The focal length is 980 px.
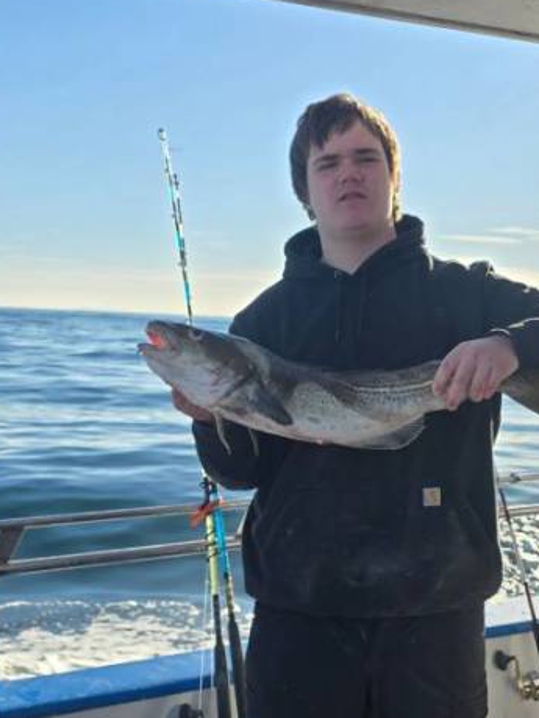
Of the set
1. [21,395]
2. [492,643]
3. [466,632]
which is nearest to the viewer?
[466,632]

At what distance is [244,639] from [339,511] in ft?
6.52

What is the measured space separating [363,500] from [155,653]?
3995mm

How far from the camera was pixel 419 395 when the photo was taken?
242 centimetres

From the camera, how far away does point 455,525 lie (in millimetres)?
2419

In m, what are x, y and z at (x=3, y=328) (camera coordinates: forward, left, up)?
(39.88, 10.43, 1.11)

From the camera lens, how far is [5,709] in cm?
295

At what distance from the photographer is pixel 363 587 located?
7.75 ft

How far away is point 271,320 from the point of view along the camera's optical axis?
9.23ft

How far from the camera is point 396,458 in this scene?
249 cm

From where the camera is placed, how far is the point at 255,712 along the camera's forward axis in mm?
2441

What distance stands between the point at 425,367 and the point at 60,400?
1517 centimetres

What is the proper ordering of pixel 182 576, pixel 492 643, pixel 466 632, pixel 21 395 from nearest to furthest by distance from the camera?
pixel 466 632 → pixel 492 643 → pixel 182 576 → pixel 21 395

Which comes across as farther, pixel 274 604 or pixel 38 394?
pixel 38 394

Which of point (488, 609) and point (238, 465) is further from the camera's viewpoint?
point (488, 609)

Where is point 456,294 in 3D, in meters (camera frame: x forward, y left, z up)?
(2.66, -0.51, 0.17)

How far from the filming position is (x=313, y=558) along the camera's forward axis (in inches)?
94.8

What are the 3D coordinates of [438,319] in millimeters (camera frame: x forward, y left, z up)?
(2630, -458, 105)

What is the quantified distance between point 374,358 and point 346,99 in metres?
0.68

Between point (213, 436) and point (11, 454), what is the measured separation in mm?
9919

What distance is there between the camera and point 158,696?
10.2 feet

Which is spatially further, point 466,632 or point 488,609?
point 488,609

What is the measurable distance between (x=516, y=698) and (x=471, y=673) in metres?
1.35
